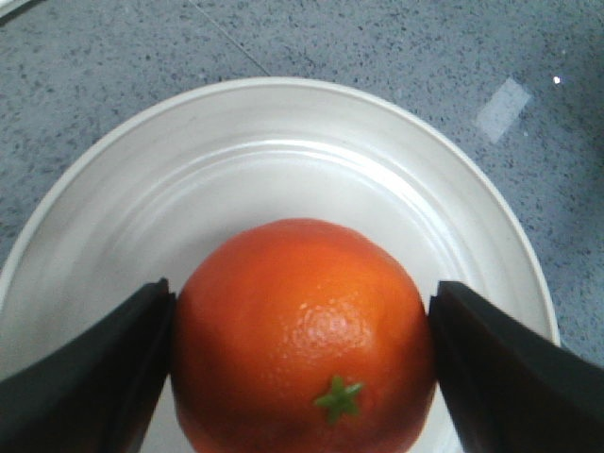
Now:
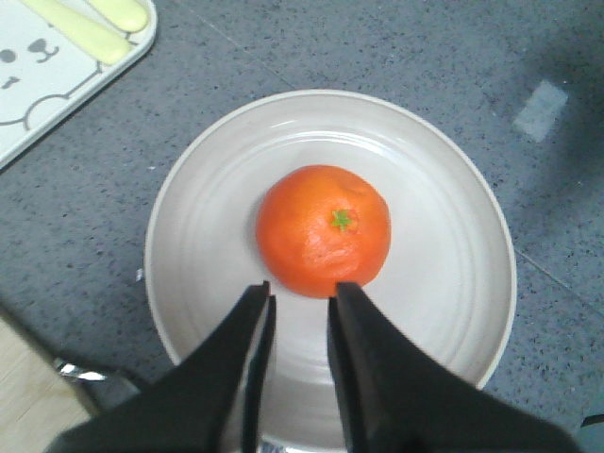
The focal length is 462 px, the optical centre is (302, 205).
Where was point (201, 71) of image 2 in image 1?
[127, 30]
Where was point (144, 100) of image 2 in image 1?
[33, 66]
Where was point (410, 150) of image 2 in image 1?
[421, 177]
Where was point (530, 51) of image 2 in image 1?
[571, 55]
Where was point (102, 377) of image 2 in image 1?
out of view
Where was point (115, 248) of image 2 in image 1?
out of view
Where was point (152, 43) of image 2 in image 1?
out of view
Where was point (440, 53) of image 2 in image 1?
[462, 44]
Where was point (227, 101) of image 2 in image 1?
[164, 80]
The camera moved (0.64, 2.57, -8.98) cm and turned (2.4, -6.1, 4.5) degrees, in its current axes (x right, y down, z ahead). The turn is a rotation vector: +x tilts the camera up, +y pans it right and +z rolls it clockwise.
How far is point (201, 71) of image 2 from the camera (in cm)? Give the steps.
Same point in image 1: (127, 30)
Lens distortion: small
With the camera's turn undone = (127, 30) rotated by (-2.4, 6.1, -4.5) degrees = (172, 69)
Disparity in x = 172 − 201 = -29 px
Pixels from centre = 172 − 302 = -130 px
Depth = (focal length × move right − pixels from centre × move ahead) / disparity = (462 × 0.64 − (-130) × (-8.98)) / (-29) = (295.68 − 1167.4) / (-29) = -871.72 / (-29) = 30.1 cm
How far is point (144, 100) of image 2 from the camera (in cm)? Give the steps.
Same point in image 1: (33, 66)
Lens distortion: small
With the camera's turn undone = (33, 66) rotated by (-2.4, 6.1, -4.5) degrees = (89, 112)
Disparity in x = 89 − 144 = -55 px
Pixels from centre = 89 − 302 = -213 px
Depth = (focal length × move right − pixels from centre × move ahead) / disparity = (462 × 0.64 − (-213) × (-8.98)) / (-55) = (295.68 − 1912.74) / (-55) = -1617.06 / (-55) = 29.4 cm
